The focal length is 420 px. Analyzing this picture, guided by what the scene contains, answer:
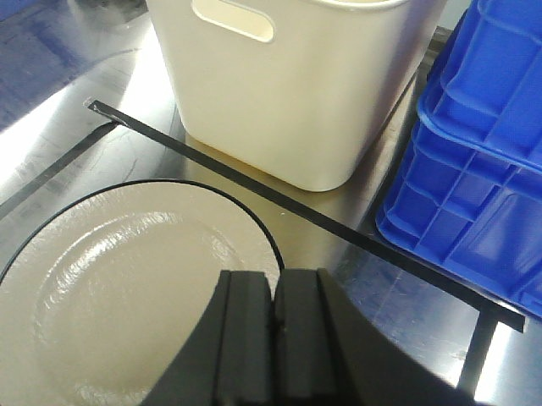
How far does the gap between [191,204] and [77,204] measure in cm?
10.4

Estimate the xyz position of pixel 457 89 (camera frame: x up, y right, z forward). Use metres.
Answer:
(0.074, 0.137, 0.307)

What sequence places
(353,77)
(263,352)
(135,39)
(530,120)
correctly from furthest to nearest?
(135,39) → (353,77) → (530,120) → (263,352)

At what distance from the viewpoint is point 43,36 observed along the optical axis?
2.173 ft

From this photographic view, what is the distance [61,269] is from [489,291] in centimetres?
39.3

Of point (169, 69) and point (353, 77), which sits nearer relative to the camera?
point (353, 77)

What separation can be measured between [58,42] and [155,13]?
0.347 metres

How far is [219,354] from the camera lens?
82 mm

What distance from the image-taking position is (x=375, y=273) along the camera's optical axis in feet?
1.384

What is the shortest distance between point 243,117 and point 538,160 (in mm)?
261

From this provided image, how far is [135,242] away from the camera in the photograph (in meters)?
0.384

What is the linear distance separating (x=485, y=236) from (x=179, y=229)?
27.2cm

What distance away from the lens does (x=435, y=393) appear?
68 mm

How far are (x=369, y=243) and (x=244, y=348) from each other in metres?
0.376

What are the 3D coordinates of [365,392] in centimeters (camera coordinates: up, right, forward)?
(-3.2, 1.5, 6.7)

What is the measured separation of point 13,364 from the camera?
0.305m

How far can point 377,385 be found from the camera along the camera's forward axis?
0.229ft

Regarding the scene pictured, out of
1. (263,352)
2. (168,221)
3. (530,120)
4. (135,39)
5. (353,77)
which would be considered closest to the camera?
(263,352)

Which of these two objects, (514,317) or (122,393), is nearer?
(122,393)

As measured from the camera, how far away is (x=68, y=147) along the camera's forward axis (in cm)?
52.3

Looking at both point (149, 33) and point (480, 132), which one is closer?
point (480, 132)

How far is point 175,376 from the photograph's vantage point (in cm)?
7.5

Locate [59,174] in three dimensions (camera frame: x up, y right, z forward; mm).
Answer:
(19, -246, 496)
